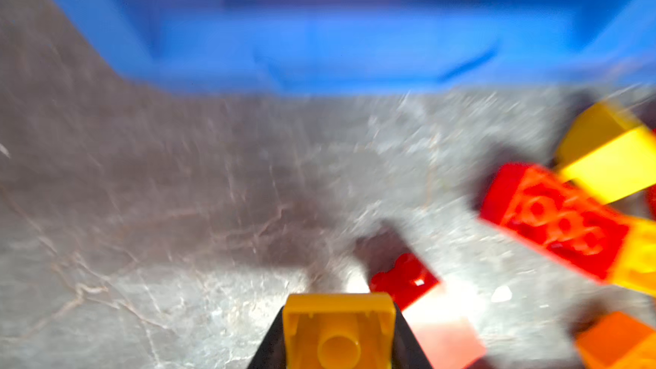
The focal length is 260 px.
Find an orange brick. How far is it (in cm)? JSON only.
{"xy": [626, 352], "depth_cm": 13.1}
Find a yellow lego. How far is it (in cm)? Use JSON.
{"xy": [337, 327], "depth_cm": 7.3}
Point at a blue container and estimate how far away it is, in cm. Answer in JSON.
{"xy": [198, 19], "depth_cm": 7.1}
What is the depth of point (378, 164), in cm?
13.5
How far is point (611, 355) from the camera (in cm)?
13.3
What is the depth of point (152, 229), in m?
0.13
